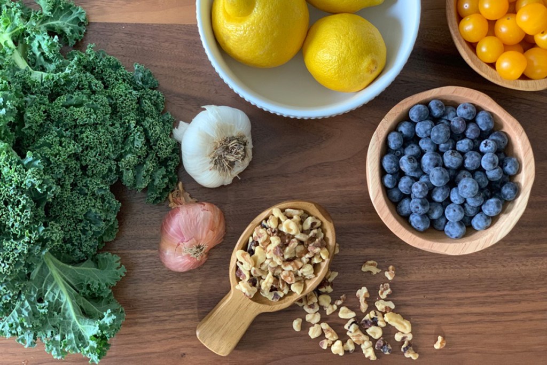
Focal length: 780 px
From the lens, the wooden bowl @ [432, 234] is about 57.7cm away.
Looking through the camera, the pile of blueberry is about 56.6cm away.
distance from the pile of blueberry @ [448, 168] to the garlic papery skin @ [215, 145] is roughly 17.3cm
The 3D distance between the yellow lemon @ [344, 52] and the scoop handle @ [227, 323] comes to 21.9cm.
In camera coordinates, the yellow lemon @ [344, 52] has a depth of 54.2cm.
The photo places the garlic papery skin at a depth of 59.2cm.
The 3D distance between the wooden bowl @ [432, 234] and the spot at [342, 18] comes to 17.0cm.
